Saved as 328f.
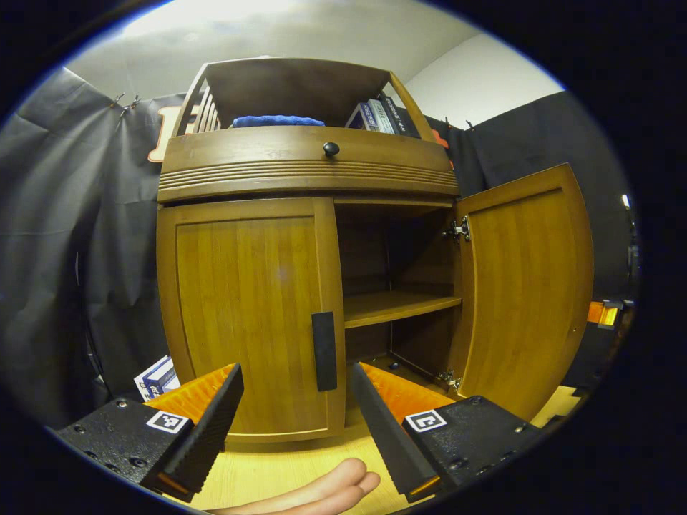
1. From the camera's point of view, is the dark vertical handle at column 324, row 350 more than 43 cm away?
no
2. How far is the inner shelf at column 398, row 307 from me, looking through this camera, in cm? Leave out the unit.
41.4
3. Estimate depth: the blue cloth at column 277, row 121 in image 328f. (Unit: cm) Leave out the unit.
34.0
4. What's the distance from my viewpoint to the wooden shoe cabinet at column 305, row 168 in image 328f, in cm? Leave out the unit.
32.0
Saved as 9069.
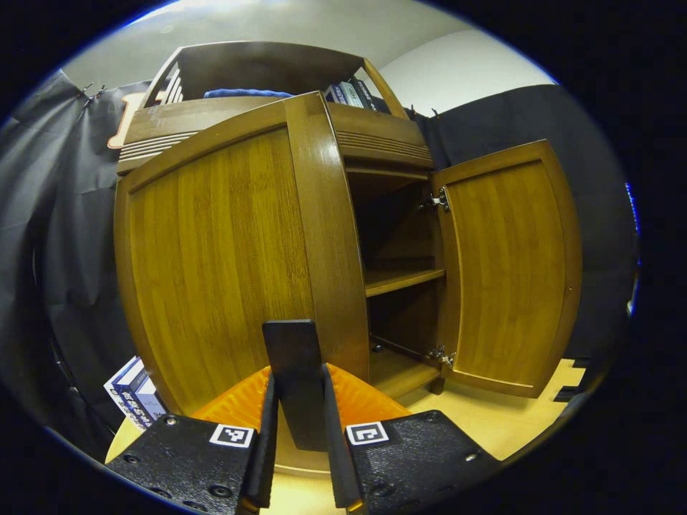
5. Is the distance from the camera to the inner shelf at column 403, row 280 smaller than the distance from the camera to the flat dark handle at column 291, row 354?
no
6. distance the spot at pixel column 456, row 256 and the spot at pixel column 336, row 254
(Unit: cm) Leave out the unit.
33.6
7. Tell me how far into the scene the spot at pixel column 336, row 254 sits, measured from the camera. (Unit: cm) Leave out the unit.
15.5
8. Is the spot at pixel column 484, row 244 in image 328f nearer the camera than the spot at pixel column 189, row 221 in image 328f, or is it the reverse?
spot at pixel column 189, row 221 in image 328f
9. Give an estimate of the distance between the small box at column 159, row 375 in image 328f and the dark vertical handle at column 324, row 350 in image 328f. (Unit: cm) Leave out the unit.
30.8
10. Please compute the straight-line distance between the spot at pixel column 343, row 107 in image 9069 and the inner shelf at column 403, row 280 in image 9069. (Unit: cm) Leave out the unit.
36.5
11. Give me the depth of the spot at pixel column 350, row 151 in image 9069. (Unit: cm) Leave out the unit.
32.0
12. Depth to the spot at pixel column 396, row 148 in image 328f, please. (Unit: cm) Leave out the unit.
38.2
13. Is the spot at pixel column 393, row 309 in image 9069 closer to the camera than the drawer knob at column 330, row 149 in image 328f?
no
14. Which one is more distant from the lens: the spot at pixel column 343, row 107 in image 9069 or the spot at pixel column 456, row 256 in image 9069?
spot at pixel column 456, row 256 in image 9069
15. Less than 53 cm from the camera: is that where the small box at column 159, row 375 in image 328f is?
yes
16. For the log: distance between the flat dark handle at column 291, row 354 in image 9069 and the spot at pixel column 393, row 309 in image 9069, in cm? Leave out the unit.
55.7
